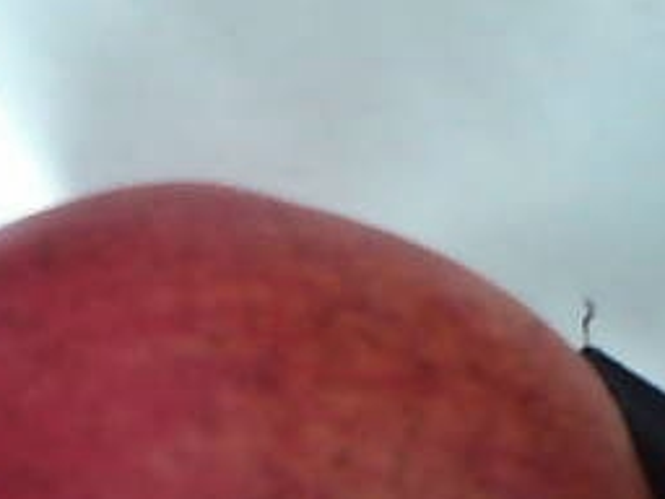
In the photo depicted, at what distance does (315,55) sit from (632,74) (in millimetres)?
39

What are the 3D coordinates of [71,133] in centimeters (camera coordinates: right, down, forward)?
(-3.4, -1.5, 15.2)

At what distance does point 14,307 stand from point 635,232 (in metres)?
0.095

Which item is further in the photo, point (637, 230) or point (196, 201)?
point (637, 230)

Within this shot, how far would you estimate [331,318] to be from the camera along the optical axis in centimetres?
8.5

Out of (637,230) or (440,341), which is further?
(637,230)

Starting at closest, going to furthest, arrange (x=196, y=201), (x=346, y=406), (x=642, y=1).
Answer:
(x=346, y=406), (x=196, y=201), (x=642, y=1)

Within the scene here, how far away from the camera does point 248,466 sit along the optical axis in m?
0.077

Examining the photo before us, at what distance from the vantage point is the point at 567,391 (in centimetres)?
9.6

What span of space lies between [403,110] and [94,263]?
74 millimetres

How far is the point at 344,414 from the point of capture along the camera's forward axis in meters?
0.080

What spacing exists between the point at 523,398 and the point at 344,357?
15 mm

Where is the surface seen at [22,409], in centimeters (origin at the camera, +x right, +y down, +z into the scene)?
(-2.1, 1.1, 7.8)

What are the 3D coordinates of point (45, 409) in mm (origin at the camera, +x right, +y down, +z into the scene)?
(-19, 11, 78)

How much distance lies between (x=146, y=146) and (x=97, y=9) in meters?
0.019

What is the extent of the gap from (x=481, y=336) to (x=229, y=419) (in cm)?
2.4

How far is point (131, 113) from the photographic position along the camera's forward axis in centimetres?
15.2

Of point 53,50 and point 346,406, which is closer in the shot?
point 346,406

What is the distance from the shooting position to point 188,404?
78 millimetres

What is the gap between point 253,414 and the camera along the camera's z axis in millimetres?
79

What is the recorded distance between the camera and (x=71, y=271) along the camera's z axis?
85mm

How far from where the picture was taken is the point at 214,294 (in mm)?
84

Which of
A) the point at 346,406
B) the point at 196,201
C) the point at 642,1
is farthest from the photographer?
the point at 642,1
